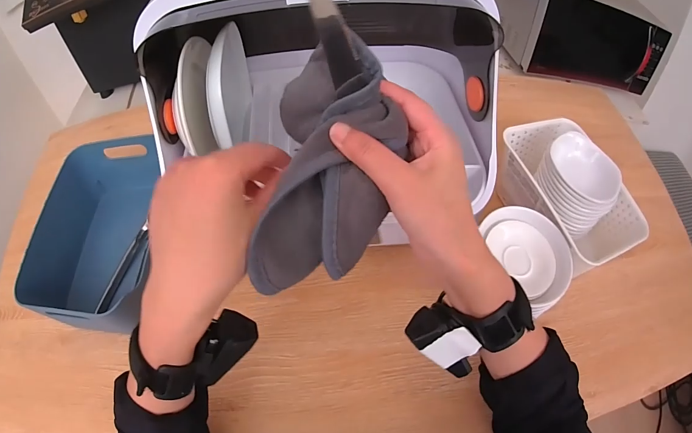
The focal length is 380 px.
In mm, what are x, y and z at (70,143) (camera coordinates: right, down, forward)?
(-517, -159, 565)

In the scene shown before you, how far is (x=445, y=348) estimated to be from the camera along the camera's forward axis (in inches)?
10.50

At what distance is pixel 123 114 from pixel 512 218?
689 millimetres

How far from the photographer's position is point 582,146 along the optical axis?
0.388m

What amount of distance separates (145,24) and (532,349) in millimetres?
445

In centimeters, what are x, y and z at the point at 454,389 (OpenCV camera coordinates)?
(11.8, 17.4, 34.9)

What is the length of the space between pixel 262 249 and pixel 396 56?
1.510ft

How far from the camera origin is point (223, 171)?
0.205 metres

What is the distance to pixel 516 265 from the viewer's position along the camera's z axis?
36.0 centimetres

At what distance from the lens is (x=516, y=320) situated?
0.241 meters

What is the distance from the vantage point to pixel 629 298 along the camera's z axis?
40.1 cm

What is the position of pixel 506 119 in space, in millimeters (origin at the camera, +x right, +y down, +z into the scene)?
(263, -161, 558)

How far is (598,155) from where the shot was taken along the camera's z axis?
380 millimetres

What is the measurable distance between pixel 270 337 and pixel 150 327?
0.197 meters

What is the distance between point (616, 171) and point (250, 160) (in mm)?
424

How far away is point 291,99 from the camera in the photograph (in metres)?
0.243

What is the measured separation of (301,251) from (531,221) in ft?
0.875

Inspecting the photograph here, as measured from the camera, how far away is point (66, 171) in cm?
39.9
